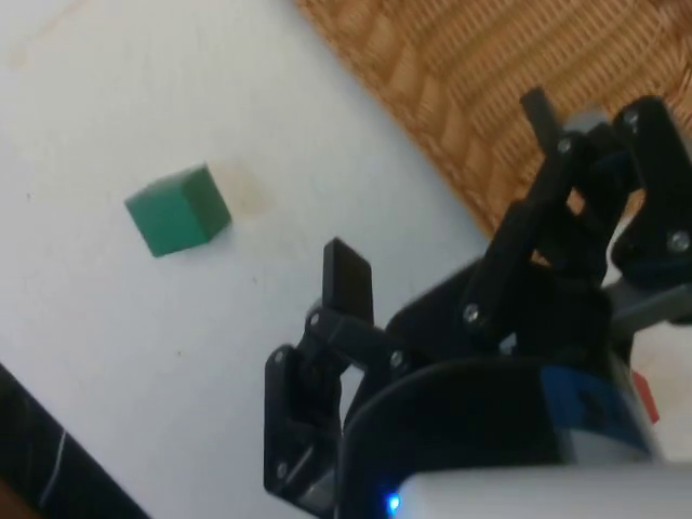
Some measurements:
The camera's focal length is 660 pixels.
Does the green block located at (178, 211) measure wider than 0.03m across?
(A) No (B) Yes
B

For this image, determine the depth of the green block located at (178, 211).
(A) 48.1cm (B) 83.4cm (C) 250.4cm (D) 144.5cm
A

